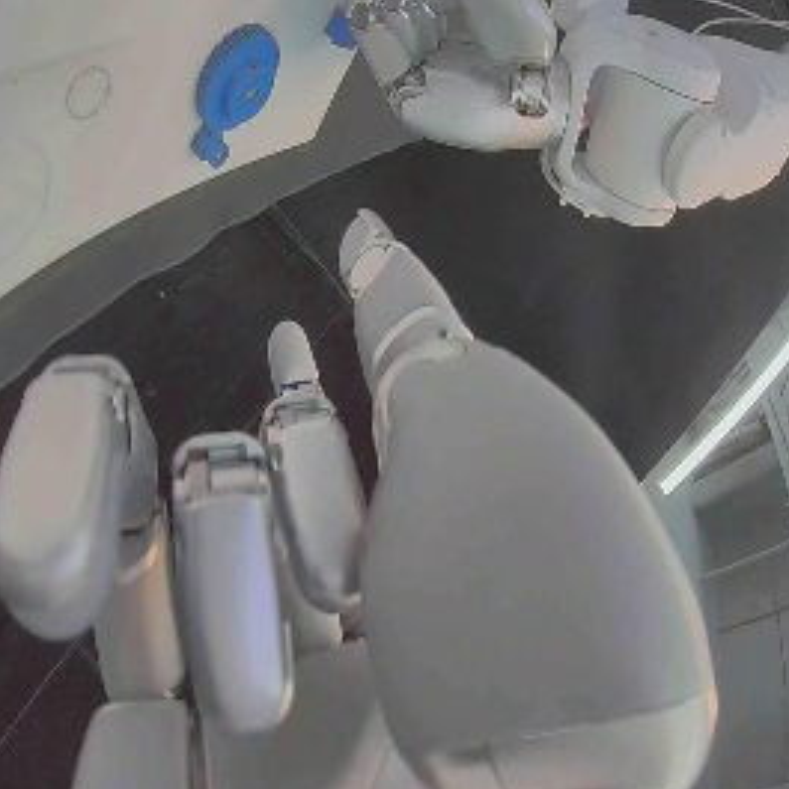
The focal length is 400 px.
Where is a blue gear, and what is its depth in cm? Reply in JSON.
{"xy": [236, 84], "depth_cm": 20.0}
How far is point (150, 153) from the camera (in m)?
0.198
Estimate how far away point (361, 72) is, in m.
0.356
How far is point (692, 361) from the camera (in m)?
1.027
